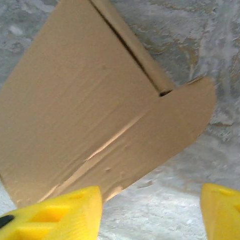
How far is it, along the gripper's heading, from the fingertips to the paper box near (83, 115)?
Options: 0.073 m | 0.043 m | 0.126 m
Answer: 0.126 m
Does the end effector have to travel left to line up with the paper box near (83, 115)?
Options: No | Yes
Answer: Yes
